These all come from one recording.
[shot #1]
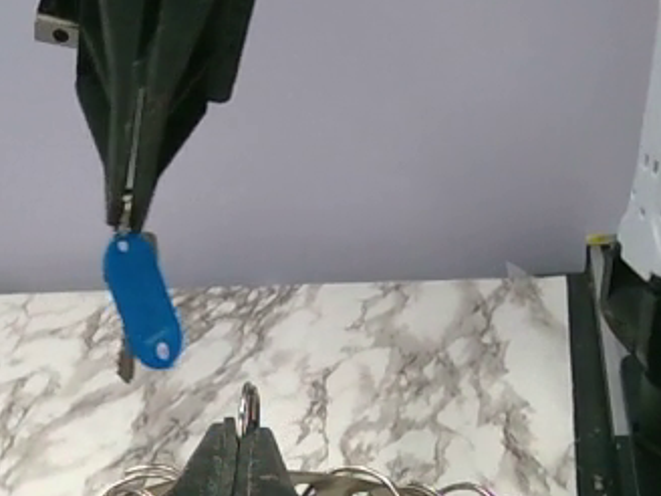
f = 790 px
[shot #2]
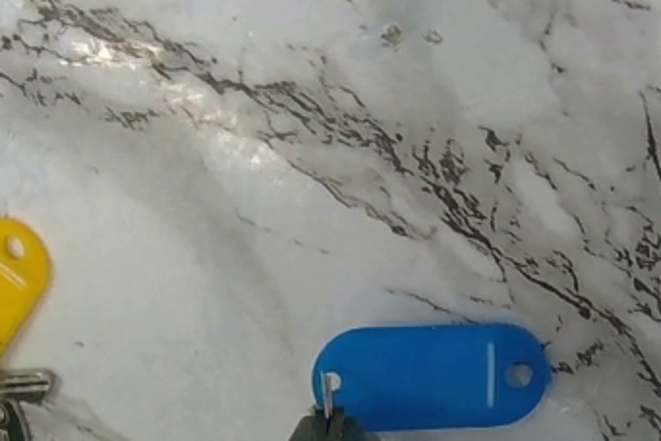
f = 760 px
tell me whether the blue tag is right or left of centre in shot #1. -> left
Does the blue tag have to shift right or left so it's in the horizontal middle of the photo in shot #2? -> left
